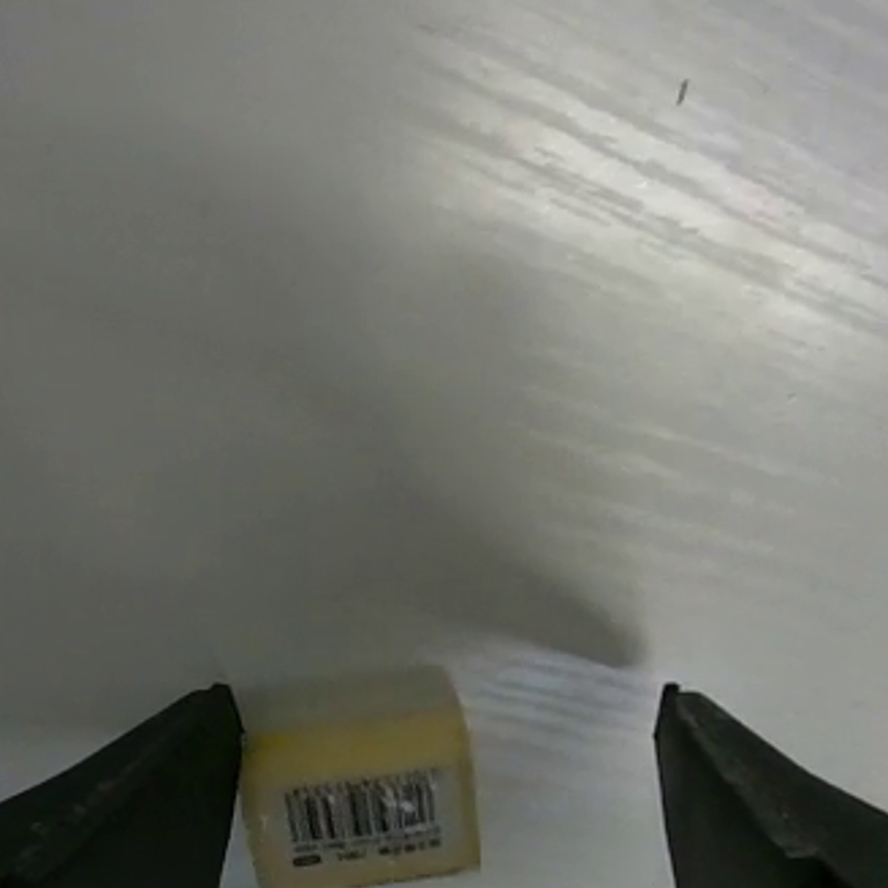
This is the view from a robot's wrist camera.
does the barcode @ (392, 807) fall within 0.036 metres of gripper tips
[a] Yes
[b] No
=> a
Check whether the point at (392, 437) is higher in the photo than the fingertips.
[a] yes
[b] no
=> a
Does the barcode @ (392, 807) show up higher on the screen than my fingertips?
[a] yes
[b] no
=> b
